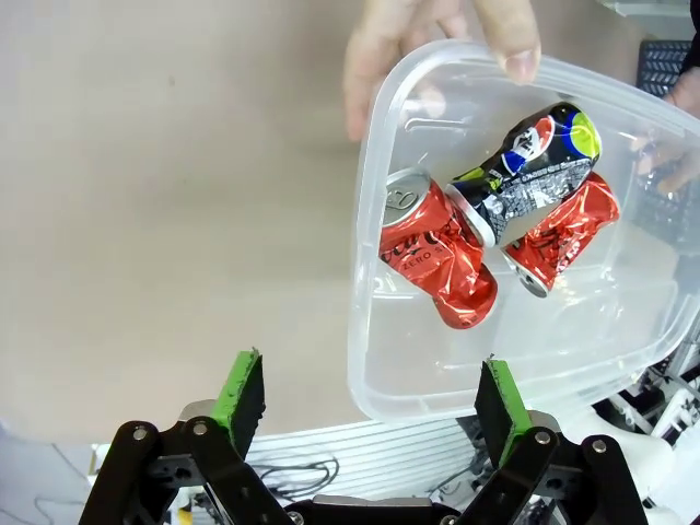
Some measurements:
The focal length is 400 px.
what is distance between point column 68, row 482 and point column 90, row 438
Measure in m.
1.868 metres
Compared to point column 254, row 98, how much farther from the lens is point column 90, row 438, in m?
0.092 metres
Report the depth difference of point column 68, row 482 with respect to point column 21, row 322. Measure in m.
1.188 metres
Next, the distance between point column 304, row 325 and point column 21, row 322. Measure in m.
0.336 metres
How far into the scene is point column 245, row 55, counting from the camera, in m?
0.305 metres
How far does point column 175, row 311 lie from the point of view of this shot, in m?
0.384 metres
